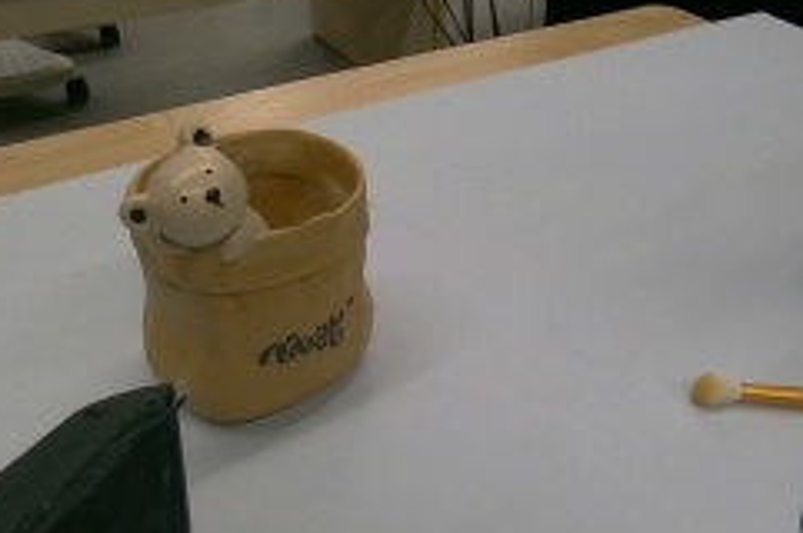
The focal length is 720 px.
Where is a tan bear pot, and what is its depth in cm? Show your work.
Pixel: (261, 318)
Opposite edges: (143, 279), (360, 271)
Span in pixels = √((360 − 143)² + (279 − 271)²) = 217 px
Actual span ≈ 7.0 cm
Depth = focal length × actual span / span in pixels = 720 × 7.0 / 217 = 23.2 cm
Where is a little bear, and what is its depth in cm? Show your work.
Pixel: (191, 208)
Opposite edges: (156, 166), (247, 244)
Span in pixels = √((247 − 156)² + (244 − 166)²) = 120 px
Actual span ≈ 3.2 cm
Depth = focal length × actual span / span in pixels = 720 × 3.2 / 120 = 19.2 cm
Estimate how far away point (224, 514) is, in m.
0.234
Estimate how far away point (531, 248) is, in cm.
34.9
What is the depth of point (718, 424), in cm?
27.2
